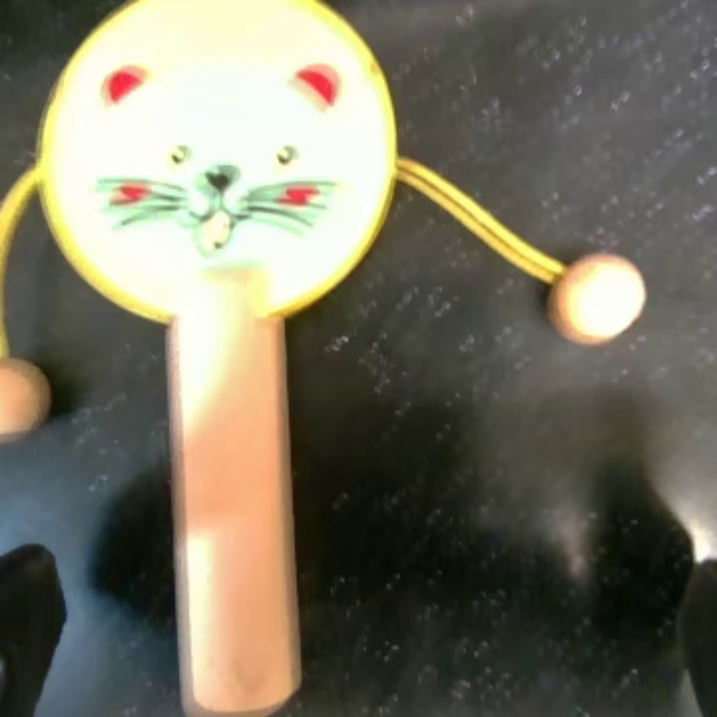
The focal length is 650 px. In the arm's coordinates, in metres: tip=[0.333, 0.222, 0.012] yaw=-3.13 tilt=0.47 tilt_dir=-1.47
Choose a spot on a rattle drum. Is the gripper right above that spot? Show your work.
Rattle drum: at (216, 180)
Where the gripper would land: (374, 558)
Error right in the image ≈ -0.019 m
Error up in the image ≈ 0.053 m
Image right, in the arm's axes = (cos(yaw), sin(yaw)) = (cos(-3.13), sin(-3.13)) = (-1.000, -0.012)
Image up, in the arm's axes = (-sin(yaw), cos(yaw)) = (0.012, -1.000)
Move = error right × image right + error up × image up = -0.019 × (-1.000, -0.012) + 0.053 × (0.012, -1.000) = (0.020, -0.053) m
Goal = tip + move = (0.333, 0.222) + (0.020, -0.053) = (0.353, 0.169) m
Length of the move = √(0.020² + (-0.053)²) = 0.057 m
Lined up (within 0.02 m)? 0.057 ≥ 0.02, so no
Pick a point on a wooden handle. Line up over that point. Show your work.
Wooden handle: at (232, 538)
Where the gripper would land: (374, 558)
Error right in the image ≈ -0.016 m
Error up in the image ≈ 0.010 m
Image right, in the arm's axes = (cos(yaw), sin(yaw)) = (cos(-3.13), sin(-3.13)) = (-1.000, -0.012)
Image up, in the arm's axes = (-sin(yaw), cos(yaw)) = (0.012, -1.000)
Move = error right × image right + error up × image up = -0.016 × (-1.000, -0.012) + 0.010 × (0.012, -1.000) = (0.016, -0.010) m
Goal = tip + move = (0.333, 0.222) + (0.016, -0.010) = (0.349, 0.212) m
Length of the move = √(0.016² + (-0.010)²) = 0.019 m
Lined up before moving (within 0.02 m)? 0.019 < 0.02, so yes
